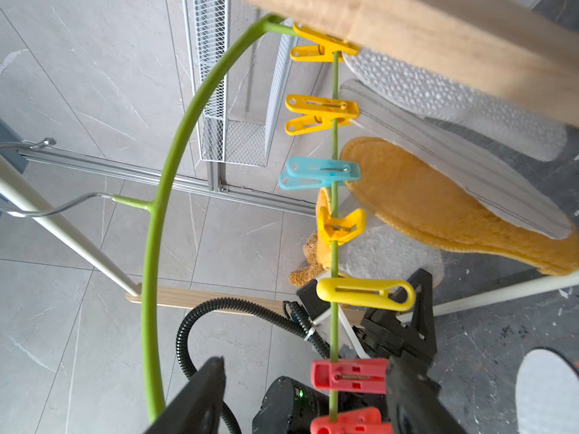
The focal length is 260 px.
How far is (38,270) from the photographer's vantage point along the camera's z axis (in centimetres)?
71.8

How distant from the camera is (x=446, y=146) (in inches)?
7.98

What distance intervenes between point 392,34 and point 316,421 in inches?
6.45

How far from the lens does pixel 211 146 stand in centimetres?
55.0

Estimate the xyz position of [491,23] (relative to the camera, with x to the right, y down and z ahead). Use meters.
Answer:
(0.048, -0.043, 0.059)

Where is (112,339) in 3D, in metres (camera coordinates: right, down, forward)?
(-0.450, 0.294, 0.698)

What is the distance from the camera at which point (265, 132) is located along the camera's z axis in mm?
559

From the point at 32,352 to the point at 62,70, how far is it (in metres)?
0.601

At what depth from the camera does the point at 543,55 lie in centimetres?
6.1

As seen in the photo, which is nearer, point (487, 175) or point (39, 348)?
point (487, 175)

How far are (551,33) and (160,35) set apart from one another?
528mm

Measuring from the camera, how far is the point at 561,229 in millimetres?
193

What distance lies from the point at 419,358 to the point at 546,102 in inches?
8.90

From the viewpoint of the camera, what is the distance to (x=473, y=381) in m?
0.312

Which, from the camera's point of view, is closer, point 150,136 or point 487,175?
point 487,175

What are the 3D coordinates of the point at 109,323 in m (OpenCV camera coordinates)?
(-0.464, 0.259, 0.709)

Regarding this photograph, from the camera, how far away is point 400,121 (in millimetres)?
197

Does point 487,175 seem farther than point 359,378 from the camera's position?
Yes

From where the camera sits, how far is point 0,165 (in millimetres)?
147

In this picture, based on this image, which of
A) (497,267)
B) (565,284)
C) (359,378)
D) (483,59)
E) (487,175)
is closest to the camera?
(483,59)

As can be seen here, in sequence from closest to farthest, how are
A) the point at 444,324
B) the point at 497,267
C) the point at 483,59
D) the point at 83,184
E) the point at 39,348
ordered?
the point at 483,59
the point at 497,267
the point at 444,324
the point at 39,348
the point at 83,184

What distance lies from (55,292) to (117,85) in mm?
519

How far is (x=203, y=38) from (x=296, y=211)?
58.7cm
